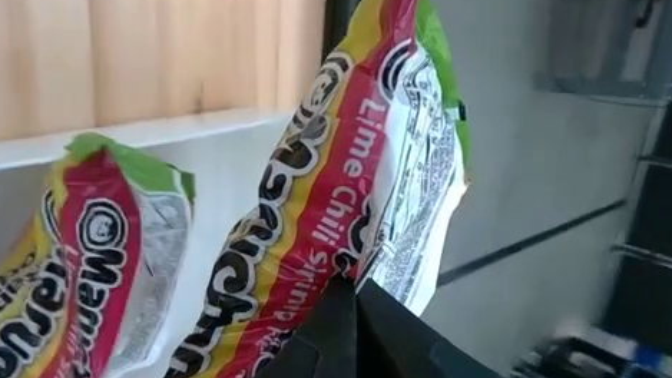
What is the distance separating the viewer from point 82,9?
0.19 metres

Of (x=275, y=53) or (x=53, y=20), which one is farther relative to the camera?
(x=275, y=53)

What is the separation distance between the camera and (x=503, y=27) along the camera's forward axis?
199.8 cm

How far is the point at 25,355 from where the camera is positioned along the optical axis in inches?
5.79

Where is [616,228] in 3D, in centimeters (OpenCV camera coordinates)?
(227.9, 32.6, 386.6)

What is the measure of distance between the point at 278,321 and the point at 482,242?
2.32 meters

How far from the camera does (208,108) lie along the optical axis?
0.807ft

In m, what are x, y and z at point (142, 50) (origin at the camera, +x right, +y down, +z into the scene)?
(-0.090, -0.064, 0.216)

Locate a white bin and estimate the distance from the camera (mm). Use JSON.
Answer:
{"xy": [27, 183], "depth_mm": 189}

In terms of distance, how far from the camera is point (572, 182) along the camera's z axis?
2997mm

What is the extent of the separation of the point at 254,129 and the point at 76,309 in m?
0.15

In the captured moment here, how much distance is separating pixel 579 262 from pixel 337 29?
369.9 cm

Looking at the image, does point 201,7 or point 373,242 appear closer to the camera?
point 373,242

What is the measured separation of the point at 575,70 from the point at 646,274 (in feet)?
6.67

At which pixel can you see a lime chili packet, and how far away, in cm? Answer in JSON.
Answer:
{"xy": [380, 171], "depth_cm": 10.5}

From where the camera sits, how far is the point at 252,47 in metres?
0.26

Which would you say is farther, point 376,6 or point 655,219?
point 655,219

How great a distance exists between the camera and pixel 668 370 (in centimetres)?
362.4

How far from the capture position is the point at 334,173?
4.14 inches
